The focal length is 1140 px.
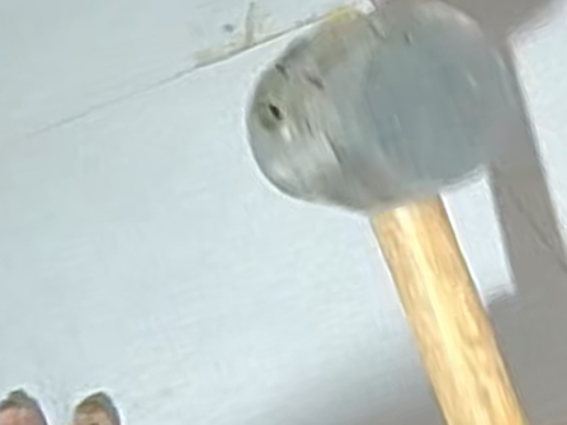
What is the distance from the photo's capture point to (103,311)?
572 mm

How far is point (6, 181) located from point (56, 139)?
34 millimetres

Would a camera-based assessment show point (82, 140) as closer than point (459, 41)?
No

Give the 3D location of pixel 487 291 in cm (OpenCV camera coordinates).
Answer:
(10.1, 3.9, 56.2)

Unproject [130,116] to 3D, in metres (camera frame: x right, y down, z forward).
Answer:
(-0.083, -0.053, 0.630)

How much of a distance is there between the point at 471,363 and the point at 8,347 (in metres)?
0.28

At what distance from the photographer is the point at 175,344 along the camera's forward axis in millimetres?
560

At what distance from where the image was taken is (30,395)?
0.55m

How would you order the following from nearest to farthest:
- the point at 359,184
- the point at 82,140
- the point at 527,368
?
the point at 359,184
the point at 527,368
the point at 82,140

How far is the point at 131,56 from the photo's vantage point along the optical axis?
65.4 centimetres

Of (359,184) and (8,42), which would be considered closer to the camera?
(359,184)

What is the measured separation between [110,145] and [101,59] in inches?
2.51

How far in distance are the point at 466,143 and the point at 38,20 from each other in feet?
1.40

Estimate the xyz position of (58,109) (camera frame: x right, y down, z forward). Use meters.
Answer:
(-0.125, -0.058, 0.644)

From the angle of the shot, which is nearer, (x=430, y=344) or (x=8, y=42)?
(x=430, y=344)

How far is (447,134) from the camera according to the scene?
1.064 ft

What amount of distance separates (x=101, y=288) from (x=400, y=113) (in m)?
0.29

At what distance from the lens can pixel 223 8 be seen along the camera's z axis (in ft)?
2.18

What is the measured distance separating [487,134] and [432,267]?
0.05 metres

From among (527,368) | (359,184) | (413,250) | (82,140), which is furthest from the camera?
(82,140)

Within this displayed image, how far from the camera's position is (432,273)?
36.3 cm

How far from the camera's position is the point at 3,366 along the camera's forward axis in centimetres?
56.4

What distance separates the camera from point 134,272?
581 mm
